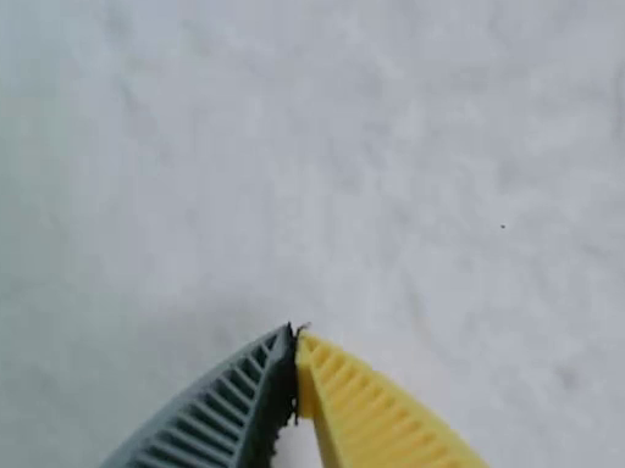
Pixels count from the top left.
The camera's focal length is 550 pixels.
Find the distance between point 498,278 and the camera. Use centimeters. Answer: Somewhere near 14.6 centimeters.
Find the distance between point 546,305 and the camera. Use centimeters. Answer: Somewhere near 14.4 centimeters.
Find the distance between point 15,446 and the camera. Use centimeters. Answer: Somewhere near 14.5 centimeters.
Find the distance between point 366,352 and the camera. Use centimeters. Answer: Somewhere near 14.4 centimeters.
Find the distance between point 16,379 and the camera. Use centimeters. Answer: Somewhere near 14.9 centimeters.
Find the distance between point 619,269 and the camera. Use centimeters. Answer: Somewhere near 14.4 centimeters.
